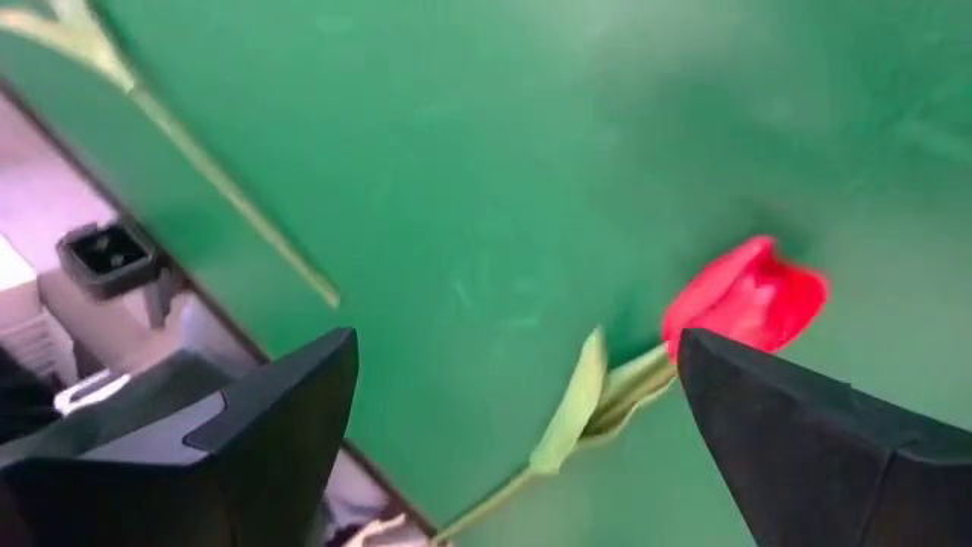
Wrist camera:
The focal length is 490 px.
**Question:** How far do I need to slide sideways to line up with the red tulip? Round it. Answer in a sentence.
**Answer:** It's 7 cm to the right.

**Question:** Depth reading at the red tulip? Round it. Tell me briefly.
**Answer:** 14 cm.

